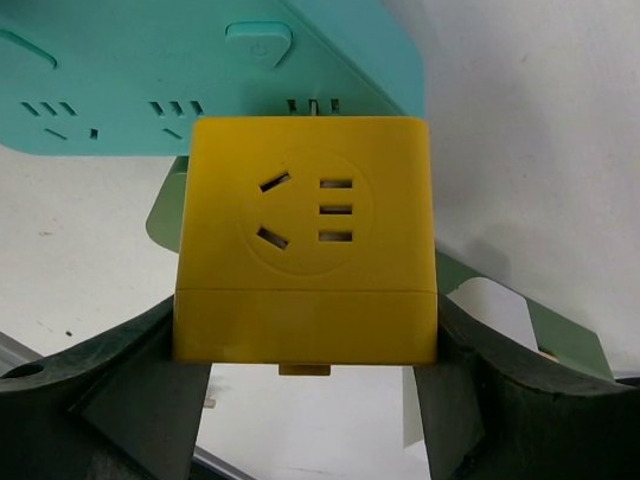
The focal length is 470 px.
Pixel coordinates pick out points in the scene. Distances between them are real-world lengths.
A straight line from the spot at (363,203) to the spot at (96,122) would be nine centimetres long.
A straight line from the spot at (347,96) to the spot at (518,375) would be eight centimetres long.
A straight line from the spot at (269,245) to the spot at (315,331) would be two centimetres long.
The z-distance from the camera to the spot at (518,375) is seven centimetres.
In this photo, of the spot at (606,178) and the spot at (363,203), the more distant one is the spot at (606,178).
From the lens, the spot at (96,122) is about fourteen centimetres away.
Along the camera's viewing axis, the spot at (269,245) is ten centimetres out.
